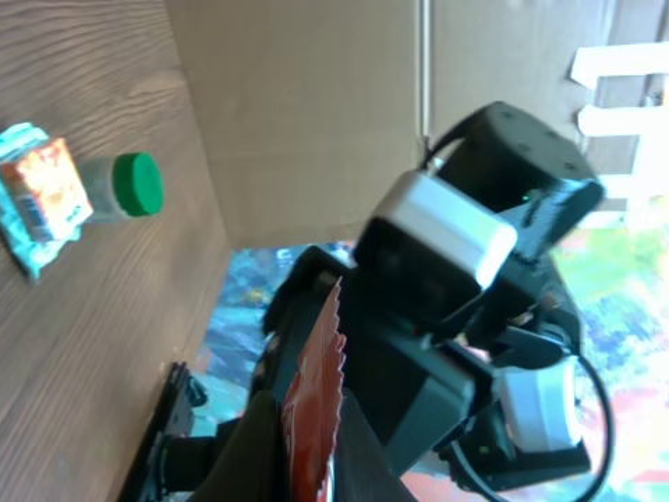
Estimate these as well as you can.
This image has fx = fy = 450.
farther object (the spot at (289, 439) | the spot at (156, 308)): the spot at (156, 308)
the spot at (579, 134) depth value: 0.91 m
distance from camera to the spot at (343, 414): 0.07 m
more remote of the spot at (588, 247) and the spot at (499, 473): the spot at (588, 247)
distance between the spot at (499, 473) and the spot at (588, 247): 0.78 m
camera-to-spot at (245, 459) distance: 0.06 m
the spot at (343, 414) distance from the spot at (289, 439): 0.01 m
